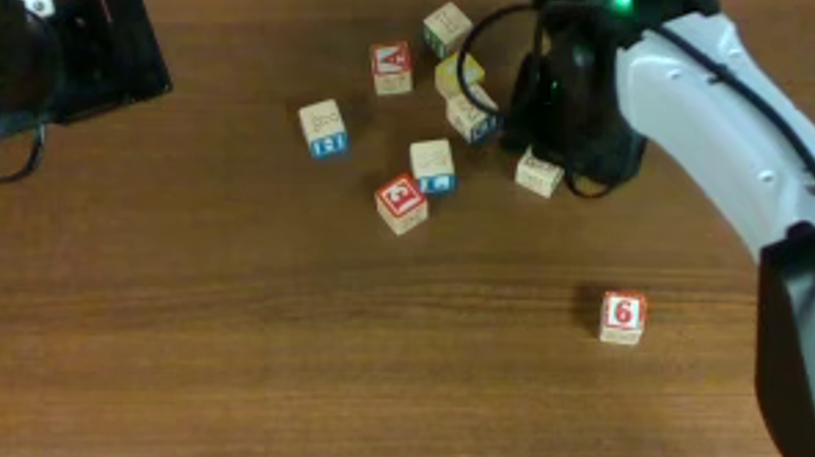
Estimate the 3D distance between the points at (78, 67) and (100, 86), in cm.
1.7
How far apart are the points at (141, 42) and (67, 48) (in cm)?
4.7
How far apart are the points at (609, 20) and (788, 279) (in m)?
0.218
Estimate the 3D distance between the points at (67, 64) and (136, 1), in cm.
6.8
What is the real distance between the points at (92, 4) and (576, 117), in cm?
30.9
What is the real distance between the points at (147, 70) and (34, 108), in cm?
7.6
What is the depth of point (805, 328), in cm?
54.4
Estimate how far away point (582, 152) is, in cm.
87.6
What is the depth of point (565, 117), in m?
0.831
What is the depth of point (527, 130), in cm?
87.5
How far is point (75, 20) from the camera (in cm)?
71.2
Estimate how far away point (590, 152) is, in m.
0.878
